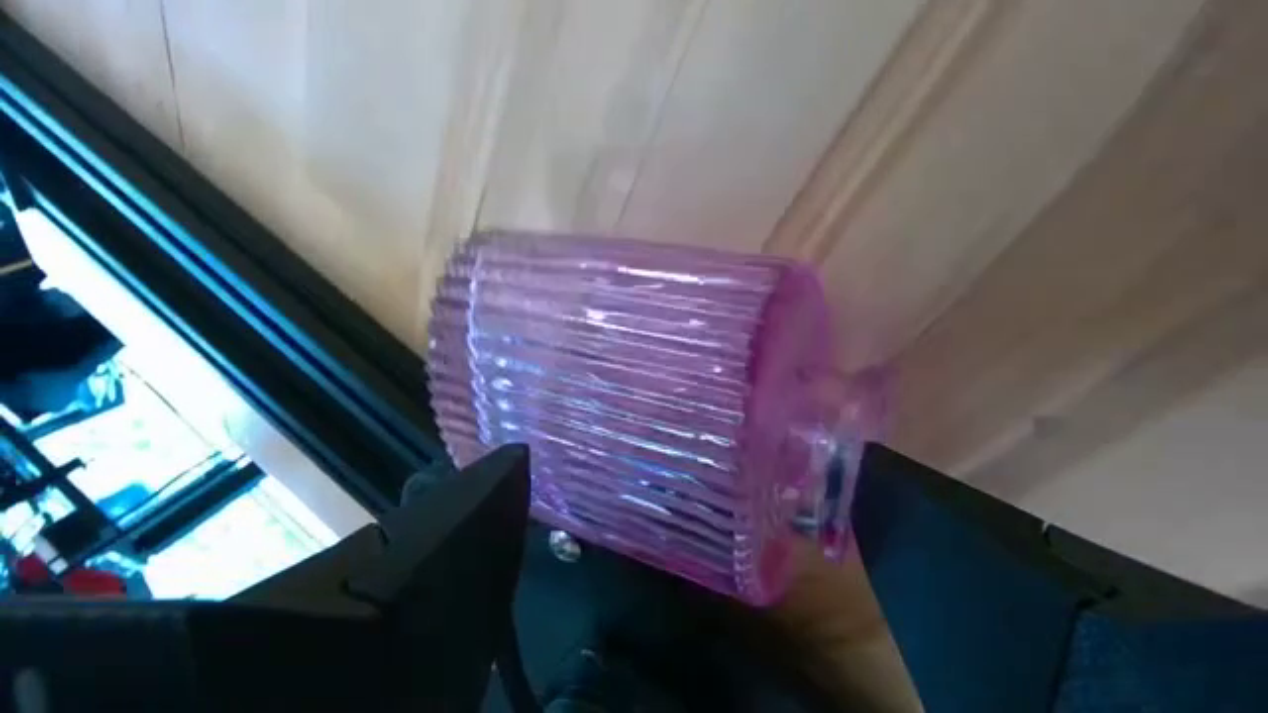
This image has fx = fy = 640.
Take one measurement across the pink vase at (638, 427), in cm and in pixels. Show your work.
Actual size ≈ 5.8 cm
Opposite edges: (607, 544), (687, 248)
Apparent size = √((687 − 607)² + (544 − 248)²) = 307 px
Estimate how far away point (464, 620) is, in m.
0.08
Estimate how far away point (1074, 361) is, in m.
0.10
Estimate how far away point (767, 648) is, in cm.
18.5
